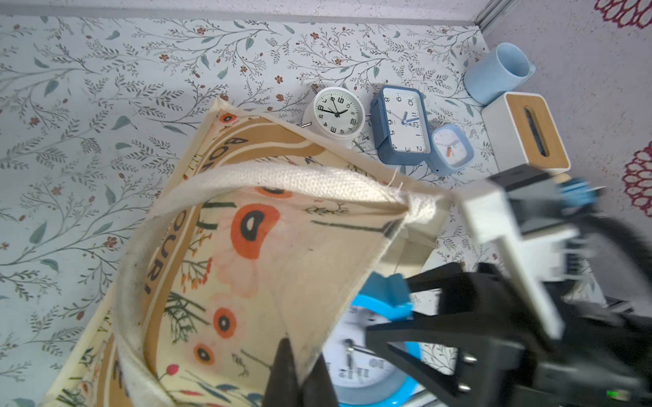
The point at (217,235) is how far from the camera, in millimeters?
148 millimeters
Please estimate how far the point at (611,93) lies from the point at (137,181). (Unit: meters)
0.941 meters
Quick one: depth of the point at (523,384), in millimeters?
160 millimeters
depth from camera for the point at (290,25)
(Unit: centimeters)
54.3 centimeters
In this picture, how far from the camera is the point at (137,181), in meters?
0.379 meters
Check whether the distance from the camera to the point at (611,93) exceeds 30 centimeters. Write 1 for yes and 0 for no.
1
